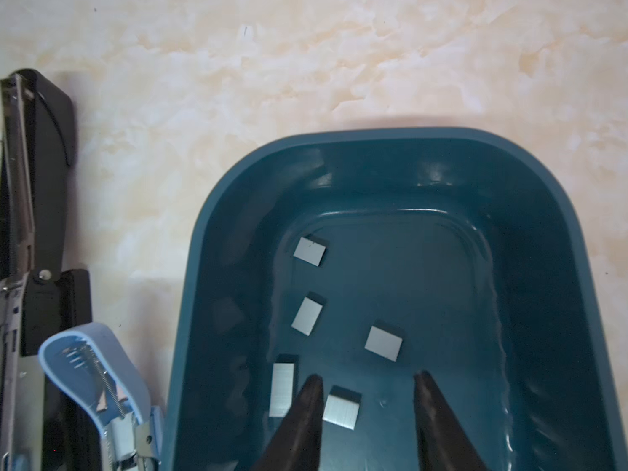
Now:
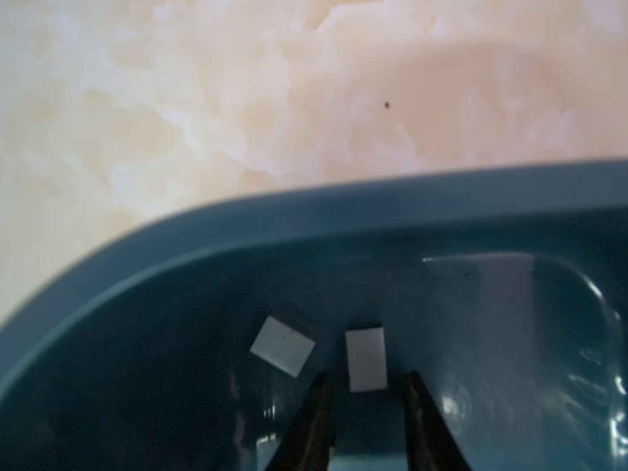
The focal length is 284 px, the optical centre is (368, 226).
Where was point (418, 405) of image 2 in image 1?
on the gripper
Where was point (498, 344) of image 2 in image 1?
[418, 259]
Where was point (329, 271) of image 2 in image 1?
[329, 215]
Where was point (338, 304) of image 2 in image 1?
[332, 232]
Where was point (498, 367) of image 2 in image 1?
[418, 272]
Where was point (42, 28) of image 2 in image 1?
[214, 109]
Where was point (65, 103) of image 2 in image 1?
[217, 139]
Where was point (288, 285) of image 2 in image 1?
[308, 220]
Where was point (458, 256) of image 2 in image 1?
[396, 211]
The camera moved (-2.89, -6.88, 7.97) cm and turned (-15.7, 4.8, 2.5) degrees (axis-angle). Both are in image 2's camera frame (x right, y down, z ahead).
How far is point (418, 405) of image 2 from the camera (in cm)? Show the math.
Same point in image 1: it moves with the camera, so can't triangulate
Estimated depth: about 7.5 cm
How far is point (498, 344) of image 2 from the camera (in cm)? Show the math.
Same point in image 1: (418, 259)
Lens distortion: small, but non-square pixels can throw off triangulation
Estimated depth: about 9.8 cm
